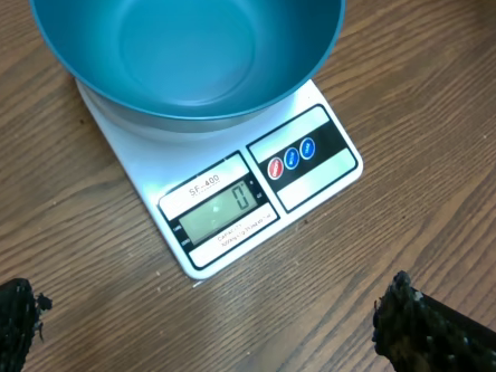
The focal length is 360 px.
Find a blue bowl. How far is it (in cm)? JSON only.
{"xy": [194, 44], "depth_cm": 24.9}
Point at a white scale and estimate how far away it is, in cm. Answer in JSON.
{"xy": [229, 182], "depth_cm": 24.8}
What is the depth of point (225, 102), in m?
0.238
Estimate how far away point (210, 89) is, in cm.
24.3
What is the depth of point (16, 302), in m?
0.087
